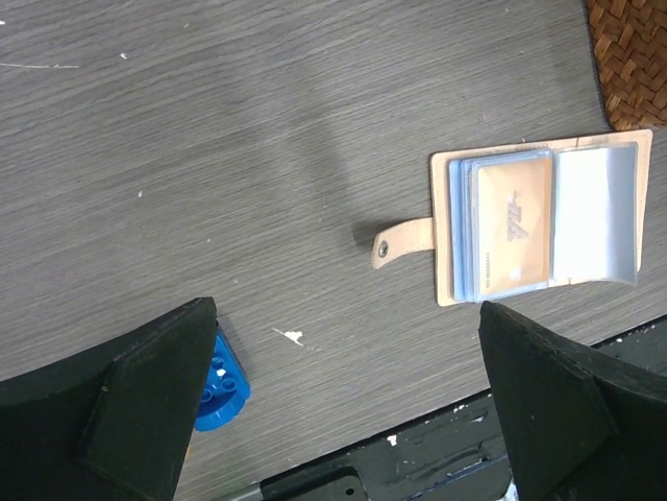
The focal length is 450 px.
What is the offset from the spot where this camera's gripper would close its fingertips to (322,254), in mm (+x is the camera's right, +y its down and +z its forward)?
(-10, -16, 138)

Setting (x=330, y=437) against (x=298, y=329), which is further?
(x=330, y=437)

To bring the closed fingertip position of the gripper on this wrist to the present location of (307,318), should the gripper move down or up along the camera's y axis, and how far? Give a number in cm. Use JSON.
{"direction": "down", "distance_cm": 2.6}

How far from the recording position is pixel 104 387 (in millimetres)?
85

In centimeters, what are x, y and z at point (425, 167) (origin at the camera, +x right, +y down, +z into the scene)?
(5.8, -5.2, 28.2)

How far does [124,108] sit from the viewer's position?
0.25m

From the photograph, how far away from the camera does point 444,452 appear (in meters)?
0.35

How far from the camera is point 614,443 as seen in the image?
2.78 inches

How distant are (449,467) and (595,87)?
0.30 m

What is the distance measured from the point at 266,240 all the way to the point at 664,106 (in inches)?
9.62

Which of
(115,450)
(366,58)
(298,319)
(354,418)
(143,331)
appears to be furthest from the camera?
(354,418)

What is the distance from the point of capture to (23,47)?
0.23m

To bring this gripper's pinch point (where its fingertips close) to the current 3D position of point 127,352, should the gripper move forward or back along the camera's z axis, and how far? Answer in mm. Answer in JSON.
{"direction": "back", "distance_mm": 51}

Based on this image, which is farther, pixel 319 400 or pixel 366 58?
pixel 319 400

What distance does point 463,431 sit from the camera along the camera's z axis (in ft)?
1.13

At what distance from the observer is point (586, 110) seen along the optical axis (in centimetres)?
28.9

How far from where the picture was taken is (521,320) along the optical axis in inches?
4.55

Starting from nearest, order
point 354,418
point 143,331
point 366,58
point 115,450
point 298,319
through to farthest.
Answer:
point 115,450, point 143,331, point 366,58, point 298,319, point 354,418

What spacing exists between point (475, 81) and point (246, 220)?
0.538 ft

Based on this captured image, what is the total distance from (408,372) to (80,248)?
225 mm

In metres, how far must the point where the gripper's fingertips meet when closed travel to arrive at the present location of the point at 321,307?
0.15

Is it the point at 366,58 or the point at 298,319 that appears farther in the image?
the point at 298,319

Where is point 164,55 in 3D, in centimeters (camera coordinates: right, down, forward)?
(-9.0, -10.4, 24.3)

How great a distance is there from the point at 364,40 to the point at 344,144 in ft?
0.20

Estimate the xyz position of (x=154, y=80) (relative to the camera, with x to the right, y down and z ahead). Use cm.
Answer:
(-9.6, -9.1, 24.6)

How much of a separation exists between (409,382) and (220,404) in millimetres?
133

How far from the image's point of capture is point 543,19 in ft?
0.88
